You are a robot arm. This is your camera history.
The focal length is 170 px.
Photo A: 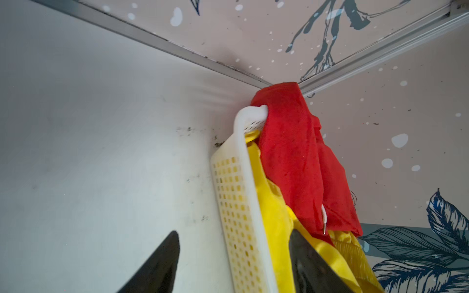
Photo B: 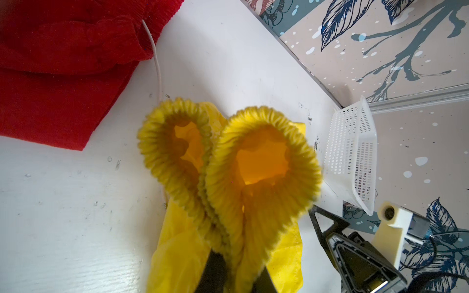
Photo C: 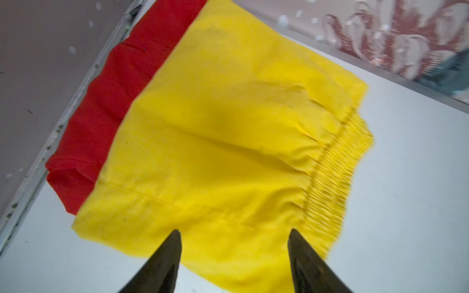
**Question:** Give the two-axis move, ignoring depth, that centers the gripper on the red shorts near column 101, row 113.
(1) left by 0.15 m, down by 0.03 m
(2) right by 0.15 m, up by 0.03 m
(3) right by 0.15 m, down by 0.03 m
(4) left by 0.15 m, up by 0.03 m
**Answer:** 4

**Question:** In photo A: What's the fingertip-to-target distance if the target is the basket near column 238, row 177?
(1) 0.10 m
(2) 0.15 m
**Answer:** 1

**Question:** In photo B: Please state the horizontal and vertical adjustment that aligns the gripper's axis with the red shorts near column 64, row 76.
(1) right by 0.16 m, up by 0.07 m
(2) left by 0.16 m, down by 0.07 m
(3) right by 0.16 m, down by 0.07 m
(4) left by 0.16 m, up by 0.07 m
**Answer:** 4

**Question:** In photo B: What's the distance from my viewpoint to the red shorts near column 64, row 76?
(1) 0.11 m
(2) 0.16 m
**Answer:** 2

